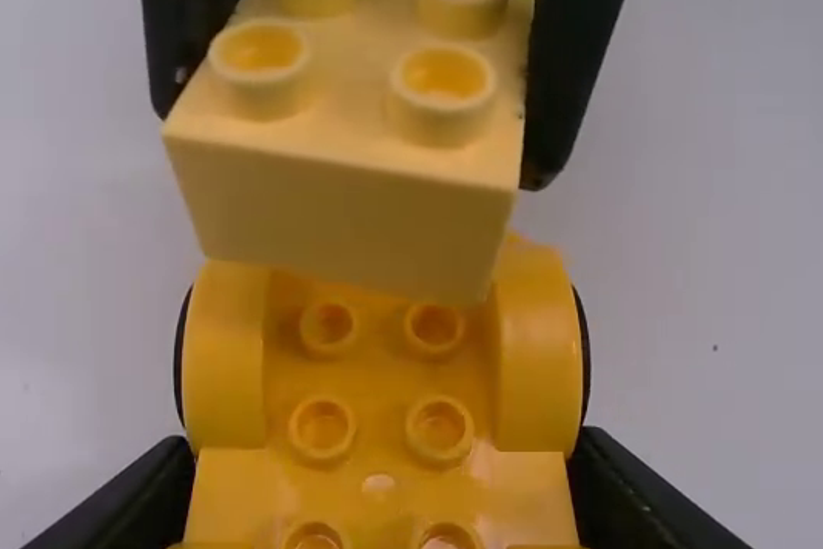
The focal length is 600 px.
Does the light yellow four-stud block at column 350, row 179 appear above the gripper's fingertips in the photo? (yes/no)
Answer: yes
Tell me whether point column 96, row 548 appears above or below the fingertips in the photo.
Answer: below
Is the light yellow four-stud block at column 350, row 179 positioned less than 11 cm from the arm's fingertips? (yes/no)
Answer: yes
